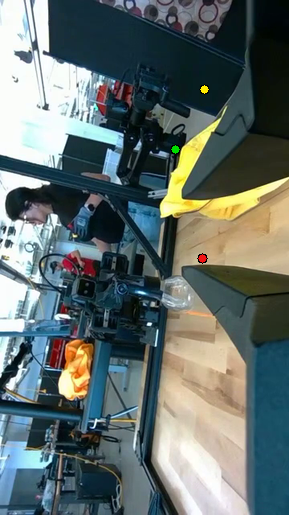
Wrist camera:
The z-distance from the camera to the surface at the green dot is 0.932 m.
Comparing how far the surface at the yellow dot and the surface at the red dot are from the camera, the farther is the surface at the yellow dot.
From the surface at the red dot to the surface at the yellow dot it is 2.410 m.
